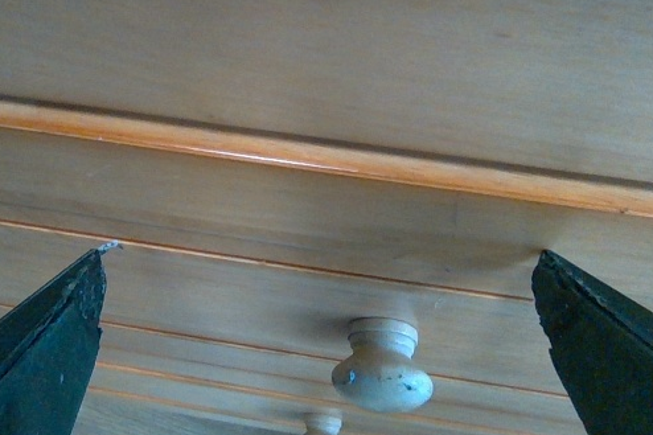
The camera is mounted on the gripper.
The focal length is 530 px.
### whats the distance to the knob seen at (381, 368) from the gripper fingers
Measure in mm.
Around 45 millimeters to the knob seen at (381, 368).

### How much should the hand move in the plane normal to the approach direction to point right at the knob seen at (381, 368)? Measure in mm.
It's 20 millimeters right and 40 millimeters down.

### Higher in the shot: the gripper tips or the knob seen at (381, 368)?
The gripper tips are higher in the shot.

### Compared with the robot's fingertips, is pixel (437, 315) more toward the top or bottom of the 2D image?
Pixel (437, 315) is nearer the bottom of the 2D image than the robot's fingertips.

